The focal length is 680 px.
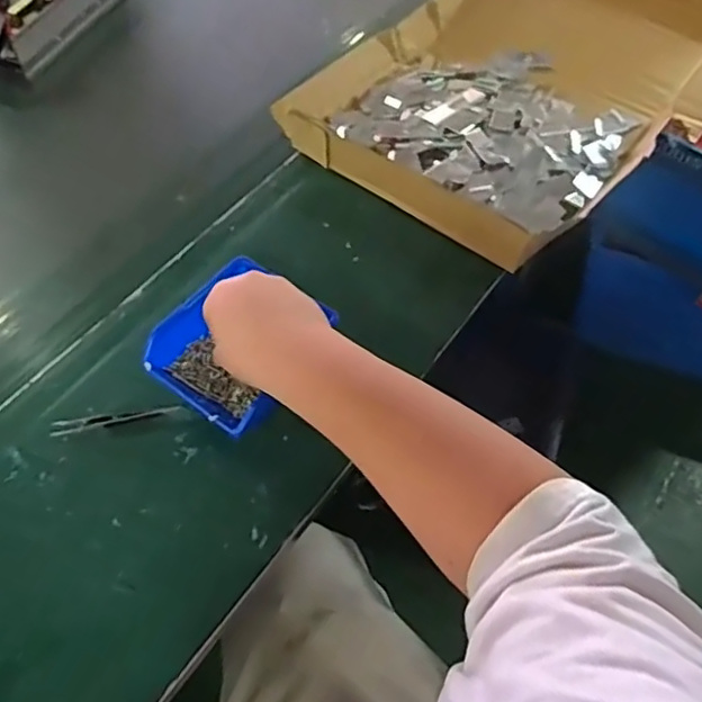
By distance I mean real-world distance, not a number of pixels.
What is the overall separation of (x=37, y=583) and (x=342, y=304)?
1.181 feet

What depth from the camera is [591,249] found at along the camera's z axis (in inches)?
59.67

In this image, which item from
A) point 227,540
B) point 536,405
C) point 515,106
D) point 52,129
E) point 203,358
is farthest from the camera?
point 536,405

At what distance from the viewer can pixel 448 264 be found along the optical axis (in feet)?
2.277

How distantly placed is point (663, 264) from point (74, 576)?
130.3 cm

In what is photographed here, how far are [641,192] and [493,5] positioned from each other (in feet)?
2.162

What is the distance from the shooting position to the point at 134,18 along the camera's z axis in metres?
1.039

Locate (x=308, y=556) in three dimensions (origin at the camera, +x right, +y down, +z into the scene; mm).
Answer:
(-44, 215, 708)

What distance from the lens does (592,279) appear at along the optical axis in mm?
1535

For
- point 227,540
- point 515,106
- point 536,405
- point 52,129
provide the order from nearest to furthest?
point 227,540 < point 515,106 < point 52,129 < point 536,405

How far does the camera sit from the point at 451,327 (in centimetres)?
65.5

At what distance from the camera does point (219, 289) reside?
0.510 metres

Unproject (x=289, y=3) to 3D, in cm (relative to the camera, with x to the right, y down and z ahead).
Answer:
(-10.0, -56.3, 109.8)

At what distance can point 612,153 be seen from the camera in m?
0.764

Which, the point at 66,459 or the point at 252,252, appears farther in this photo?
the point at 252,252

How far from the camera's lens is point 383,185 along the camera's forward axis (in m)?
0.756

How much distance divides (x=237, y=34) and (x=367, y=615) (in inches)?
34.45

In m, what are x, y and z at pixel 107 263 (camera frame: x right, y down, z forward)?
(-0.262, -0.094, 0.729)

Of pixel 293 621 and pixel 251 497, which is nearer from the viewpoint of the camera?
pixel 251 497

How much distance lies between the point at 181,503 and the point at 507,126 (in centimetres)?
54.3

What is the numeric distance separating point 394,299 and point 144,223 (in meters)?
0.297

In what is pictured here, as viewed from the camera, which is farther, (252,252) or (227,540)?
(252,252)

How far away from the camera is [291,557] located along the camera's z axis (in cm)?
69.1
